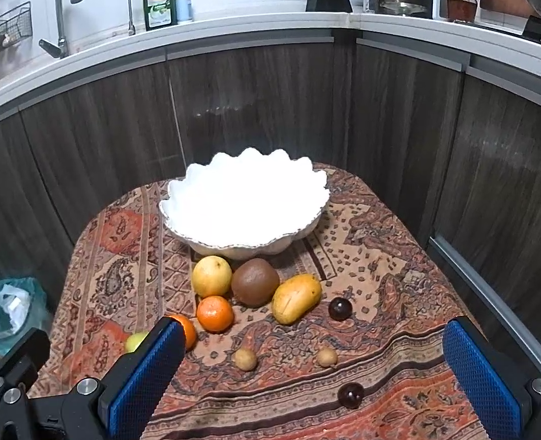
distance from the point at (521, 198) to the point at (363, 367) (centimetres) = 31.4
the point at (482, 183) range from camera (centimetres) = 40.1
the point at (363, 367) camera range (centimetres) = 31.5
